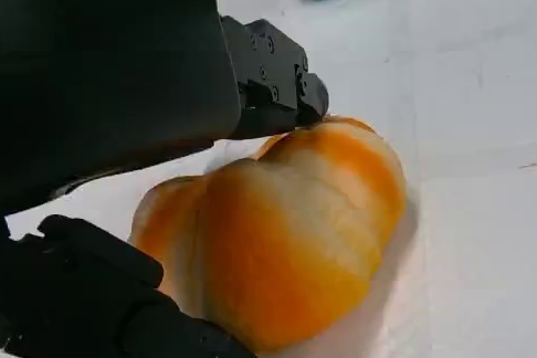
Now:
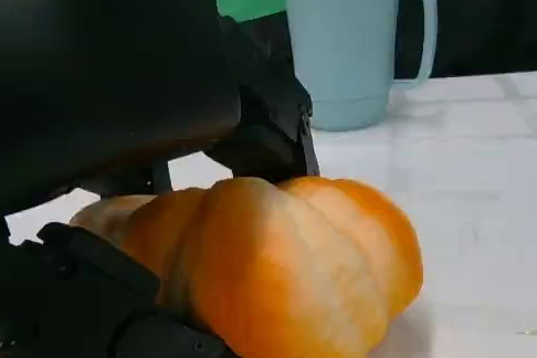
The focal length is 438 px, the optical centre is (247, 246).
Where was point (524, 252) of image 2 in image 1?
[526, 87]
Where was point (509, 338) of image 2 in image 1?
[511, 175]
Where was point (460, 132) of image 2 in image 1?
out of view
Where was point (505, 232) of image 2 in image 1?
[508, 70]
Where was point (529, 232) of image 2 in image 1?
[533, 64]
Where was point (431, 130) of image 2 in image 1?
out of view
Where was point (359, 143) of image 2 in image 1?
[355, 5]
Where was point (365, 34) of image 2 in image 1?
out of view
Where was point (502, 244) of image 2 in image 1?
[504, 84]
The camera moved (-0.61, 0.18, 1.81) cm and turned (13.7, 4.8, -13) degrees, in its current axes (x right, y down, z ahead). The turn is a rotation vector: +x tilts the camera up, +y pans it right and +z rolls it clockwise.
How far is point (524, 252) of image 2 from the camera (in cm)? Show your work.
In image 1: (526, 87)
Lens distortion: small
Corrected for the turn = (526, 87) rotated by (-13.7, -4.8, 13) degrees = (482, 258)
Shift in x = 482 - 524 = -42 px
Pixels from centre = 482 - 247 = 235 px
Depth = (focal length * move right - pixels from centre * move ahead) / shift = (438 * (-0.61) - 235 * 1.81) / (-42) = (-267.18 - 425.35) / (-42) = -692.53 / (-42) = 16.5 cm
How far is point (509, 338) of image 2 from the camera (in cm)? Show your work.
In image 1: (511, 175)
Lens distortion: small
Corrected for the turn = (511, 175) rotated by (-13.7, -4.8, 13) degrees = (462, 335)
Shift in x = 462 - 509 = -47 px
Pixels from centre = 462 - 247 = 215 px
Depth = (focal length * move right - pixels from centre * move ahead) / shift = (438 * (-0.61) - 215 * 1.81) / (-47) = (-267.18 - 389.15) / (-47) = -656.33 / (-47) = 14.0 cm
